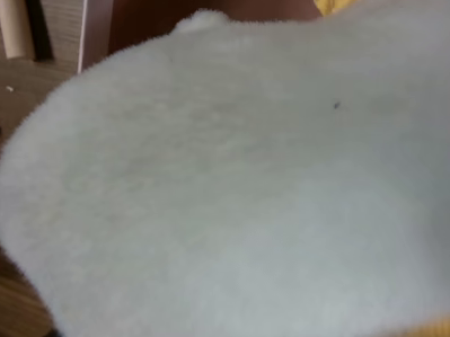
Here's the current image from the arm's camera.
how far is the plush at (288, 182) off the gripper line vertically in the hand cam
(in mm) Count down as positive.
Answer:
-49
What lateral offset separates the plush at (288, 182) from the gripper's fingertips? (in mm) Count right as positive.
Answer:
8
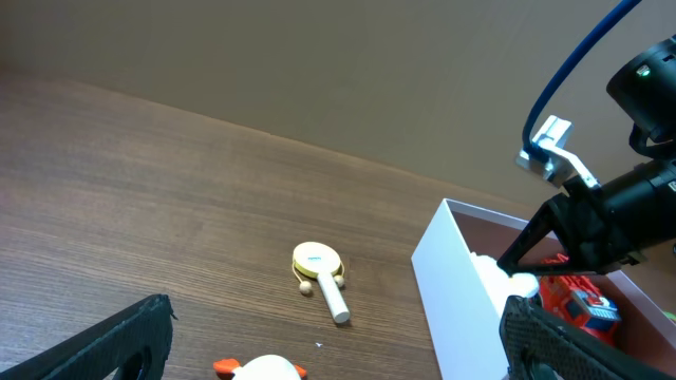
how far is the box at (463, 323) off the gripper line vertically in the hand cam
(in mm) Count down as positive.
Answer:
144
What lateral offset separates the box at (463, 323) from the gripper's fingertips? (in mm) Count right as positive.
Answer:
100
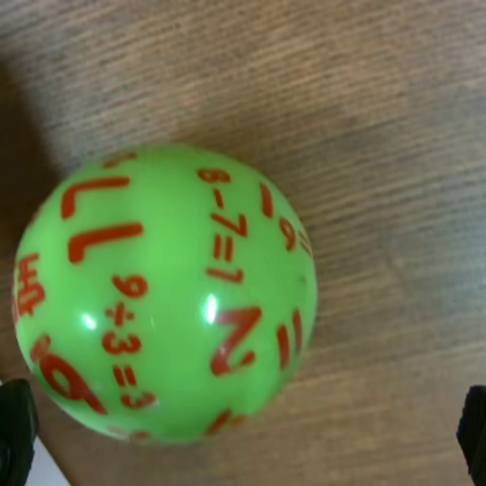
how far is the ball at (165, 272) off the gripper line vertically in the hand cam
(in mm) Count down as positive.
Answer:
-37
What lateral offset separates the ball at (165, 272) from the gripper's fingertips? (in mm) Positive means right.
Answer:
-14
